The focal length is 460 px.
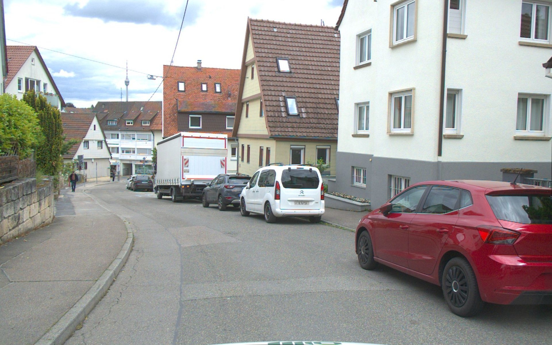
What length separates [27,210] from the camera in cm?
1062

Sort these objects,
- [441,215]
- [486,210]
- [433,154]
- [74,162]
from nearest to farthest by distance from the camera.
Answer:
[486,210] → [441,215] → [433,154] → [74,162]

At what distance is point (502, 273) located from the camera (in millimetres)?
4582

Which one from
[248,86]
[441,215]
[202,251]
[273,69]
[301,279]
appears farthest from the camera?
[248,86]

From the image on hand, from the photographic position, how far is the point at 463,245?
5073mm

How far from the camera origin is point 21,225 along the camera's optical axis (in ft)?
33.3

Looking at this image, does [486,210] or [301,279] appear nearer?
[486,210]

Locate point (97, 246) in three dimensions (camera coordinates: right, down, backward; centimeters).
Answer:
(-365, 146, -927)

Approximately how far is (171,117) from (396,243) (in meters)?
40.6

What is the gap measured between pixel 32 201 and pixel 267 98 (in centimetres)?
1645

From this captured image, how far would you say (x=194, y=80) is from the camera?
159 feet

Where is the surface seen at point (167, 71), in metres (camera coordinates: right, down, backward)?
(-11.69, -9.66, -48.03)

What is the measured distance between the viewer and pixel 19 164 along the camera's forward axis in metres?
11.6

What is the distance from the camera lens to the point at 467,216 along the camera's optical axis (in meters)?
5.23

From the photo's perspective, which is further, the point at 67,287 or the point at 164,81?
the point at 164,81

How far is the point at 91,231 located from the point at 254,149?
18.0 m

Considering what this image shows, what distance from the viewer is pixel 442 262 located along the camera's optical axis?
18.0 ft

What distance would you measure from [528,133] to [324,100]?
43.9 feet

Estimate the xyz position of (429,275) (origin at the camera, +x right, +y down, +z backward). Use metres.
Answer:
(1.84, 1.25, -5.74)

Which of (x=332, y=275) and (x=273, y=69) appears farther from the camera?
(x=273, y=69)

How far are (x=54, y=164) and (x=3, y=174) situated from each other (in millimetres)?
17427

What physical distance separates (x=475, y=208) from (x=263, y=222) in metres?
10.1

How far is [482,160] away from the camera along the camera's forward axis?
1376 centimetres
